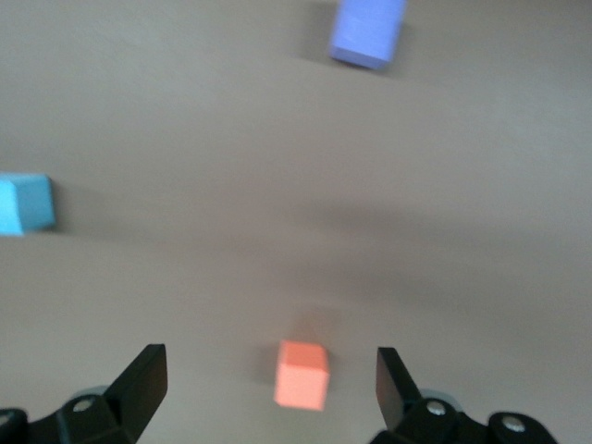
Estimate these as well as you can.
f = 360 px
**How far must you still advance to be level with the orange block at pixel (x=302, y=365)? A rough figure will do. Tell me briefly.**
0.31 meters along the approach axis.

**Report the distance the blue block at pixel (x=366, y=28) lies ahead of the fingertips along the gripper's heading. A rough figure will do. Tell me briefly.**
The blue block at pixel (x=366, y=28): 0.23 meters.

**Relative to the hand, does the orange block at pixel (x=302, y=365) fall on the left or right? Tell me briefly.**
Right, as far as I can tell.

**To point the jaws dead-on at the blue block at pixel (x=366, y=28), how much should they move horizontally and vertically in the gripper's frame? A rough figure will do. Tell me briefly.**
Shift 0.08 meters to the right and 0.24 meters up.

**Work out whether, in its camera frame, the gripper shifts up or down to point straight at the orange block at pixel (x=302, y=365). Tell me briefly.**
Down, in its own frame.

